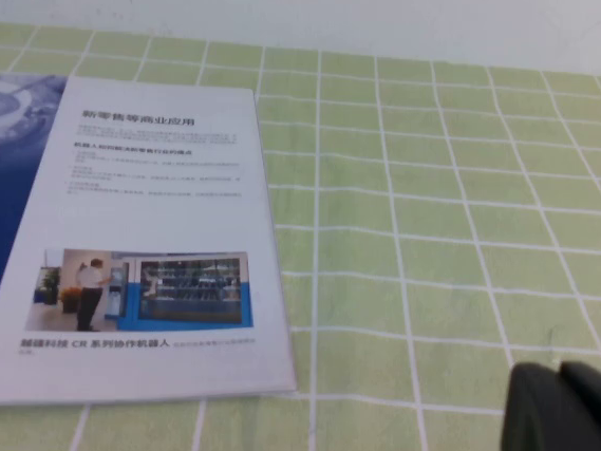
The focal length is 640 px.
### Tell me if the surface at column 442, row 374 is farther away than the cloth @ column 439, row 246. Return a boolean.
false

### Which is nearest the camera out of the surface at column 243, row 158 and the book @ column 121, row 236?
book @ column 121, row 236

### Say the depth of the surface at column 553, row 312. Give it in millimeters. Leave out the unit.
355

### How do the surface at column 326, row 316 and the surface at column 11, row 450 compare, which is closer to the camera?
surface at column 11, row 450

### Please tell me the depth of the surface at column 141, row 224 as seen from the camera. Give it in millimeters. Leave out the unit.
373

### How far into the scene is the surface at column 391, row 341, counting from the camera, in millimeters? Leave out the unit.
326

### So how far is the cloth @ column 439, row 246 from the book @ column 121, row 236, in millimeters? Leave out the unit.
187

